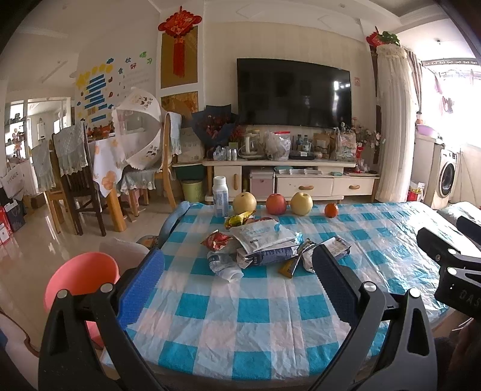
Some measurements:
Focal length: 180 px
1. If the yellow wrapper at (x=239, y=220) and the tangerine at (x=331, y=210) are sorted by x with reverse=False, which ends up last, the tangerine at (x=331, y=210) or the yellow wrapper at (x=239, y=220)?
The tangerine.
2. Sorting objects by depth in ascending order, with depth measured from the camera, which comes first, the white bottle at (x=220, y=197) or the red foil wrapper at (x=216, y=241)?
The red foil wrapper.
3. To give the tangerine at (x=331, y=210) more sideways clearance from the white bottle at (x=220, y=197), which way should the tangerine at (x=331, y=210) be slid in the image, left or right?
Right.
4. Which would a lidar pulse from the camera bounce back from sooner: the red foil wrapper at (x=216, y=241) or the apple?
The red foil wrapper.
